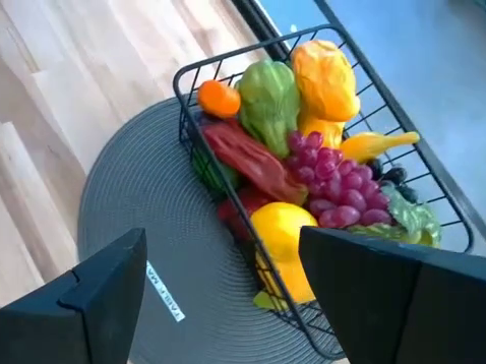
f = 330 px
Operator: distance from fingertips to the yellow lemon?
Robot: 0.19 m.
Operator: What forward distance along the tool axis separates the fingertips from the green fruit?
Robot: 0.24 m.
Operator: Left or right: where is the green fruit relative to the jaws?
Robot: Right.
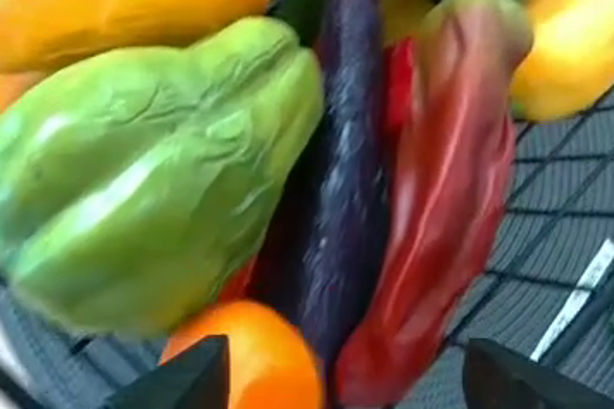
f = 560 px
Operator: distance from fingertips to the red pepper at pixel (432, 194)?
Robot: 0.06 m.
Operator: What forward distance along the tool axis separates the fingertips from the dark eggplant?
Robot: 0.06 m.
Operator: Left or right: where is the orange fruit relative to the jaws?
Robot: Left.
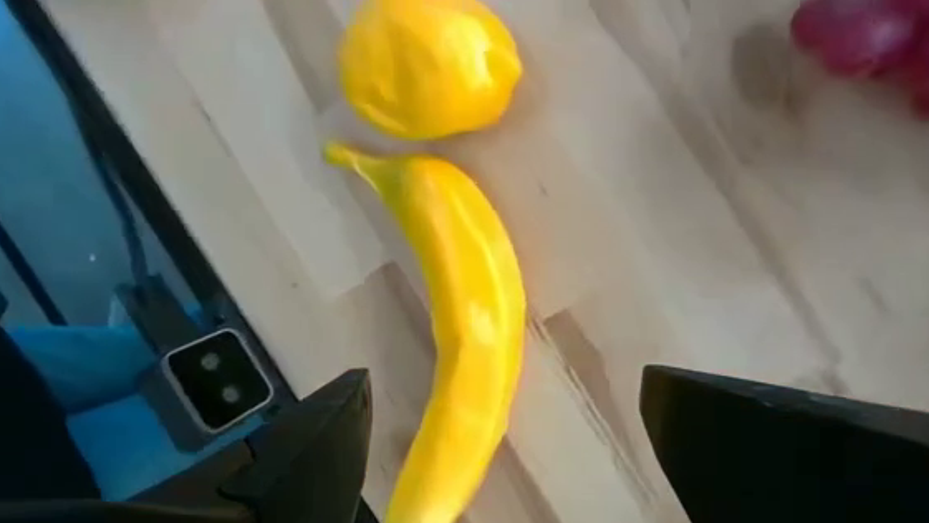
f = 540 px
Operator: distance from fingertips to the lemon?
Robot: 0.11 m.
